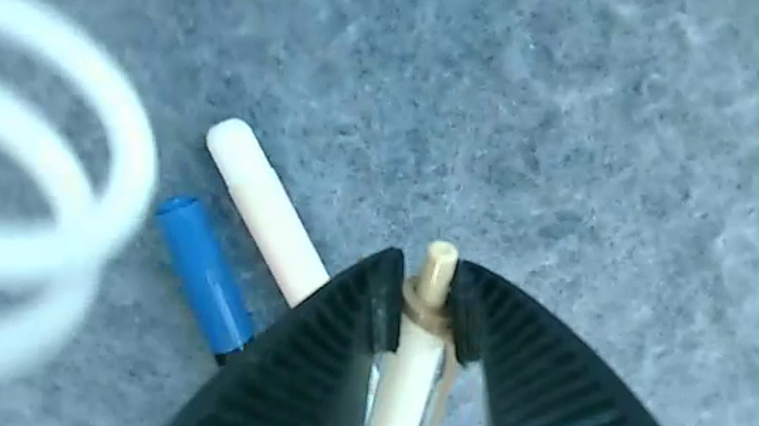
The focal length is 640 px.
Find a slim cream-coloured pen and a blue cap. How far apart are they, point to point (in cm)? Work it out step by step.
Slim cream-coloured pen: at (421, 337), depth: about 12.0 cm
Blue cap: at (203, 276), depth: about 16.1 cm
Gap in the image plane: about 5.7 cm
Depth gap = 16.1 - 12.0 = 4.1 cm
Total distance = sqrt(gap in the image plane^2 + depth gap^2) = sqrt(5.7^2 + 4.1^2) = 7.0 cm
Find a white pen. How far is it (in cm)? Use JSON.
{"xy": [266, 209], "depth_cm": 16.2}
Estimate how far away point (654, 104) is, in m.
0.168
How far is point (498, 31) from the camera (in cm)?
16.4
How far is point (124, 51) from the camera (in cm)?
16.1
